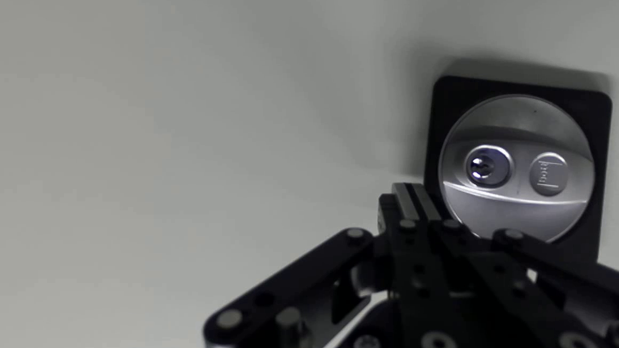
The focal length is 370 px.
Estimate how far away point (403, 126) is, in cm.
18.6
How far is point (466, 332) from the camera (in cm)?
7.5
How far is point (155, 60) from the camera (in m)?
0.195
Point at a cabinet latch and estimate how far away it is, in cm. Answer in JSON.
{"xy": [515, 168], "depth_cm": 17.2}
